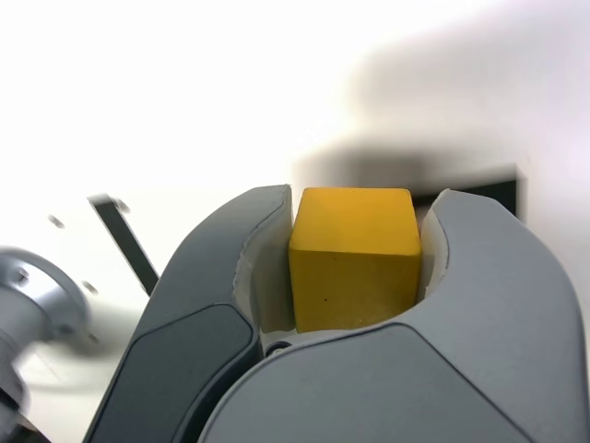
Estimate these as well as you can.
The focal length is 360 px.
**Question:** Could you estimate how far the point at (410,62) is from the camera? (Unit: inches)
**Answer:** Roughly 7.4in.

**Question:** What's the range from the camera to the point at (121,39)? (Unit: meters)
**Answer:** 0.204m from the camera.

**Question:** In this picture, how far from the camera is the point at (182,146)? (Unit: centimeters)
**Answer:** Its depth is about 23.2cm.

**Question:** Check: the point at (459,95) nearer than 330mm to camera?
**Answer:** yes

